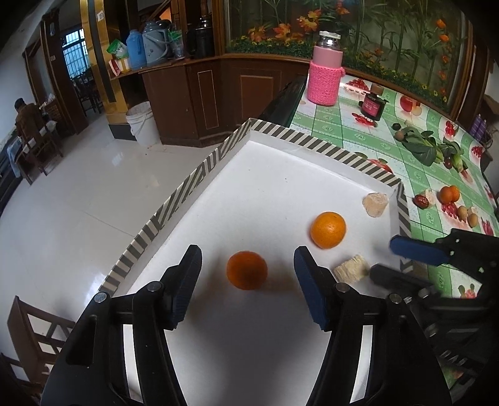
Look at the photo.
> Does the darker orange measure less than 2.1 centimetres from side to side?
No.
> Which one is farther, camera-wise: the darker orange or the white tray?
The white tray.
